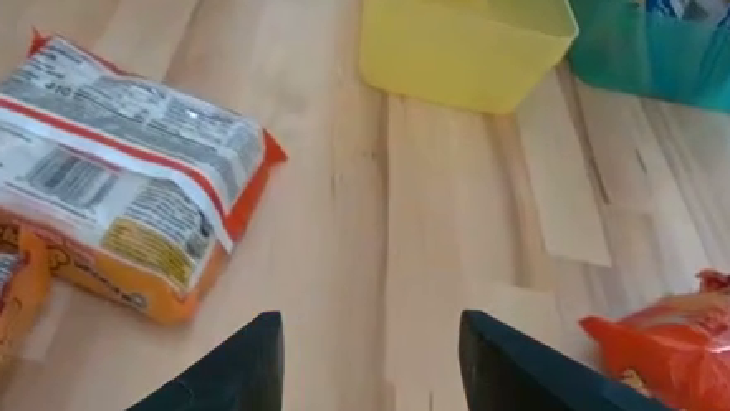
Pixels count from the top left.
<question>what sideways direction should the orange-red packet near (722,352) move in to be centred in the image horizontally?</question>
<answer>Left.</answer>
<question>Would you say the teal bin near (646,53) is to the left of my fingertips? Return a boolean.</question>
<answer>False</answer>
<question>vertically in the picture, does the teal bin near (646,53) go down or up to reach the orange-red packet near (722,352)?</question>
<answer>Down.</answer>
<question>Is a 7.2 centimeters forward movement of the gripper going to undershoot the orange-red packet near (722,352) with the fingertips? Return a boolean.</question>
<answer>True</answer>
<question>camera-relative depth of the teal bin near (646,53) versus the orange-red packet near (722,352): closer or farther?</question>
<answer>Farther.</answer>
